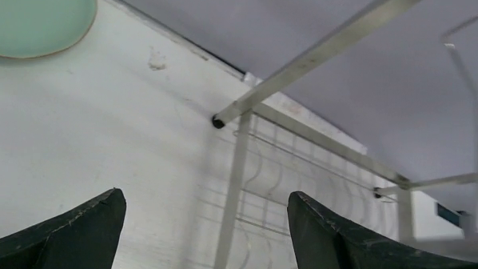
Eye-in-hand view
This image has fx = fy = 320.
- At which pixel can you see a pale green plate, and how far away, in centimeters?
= (x=22, y=7), 38.5 centimetres
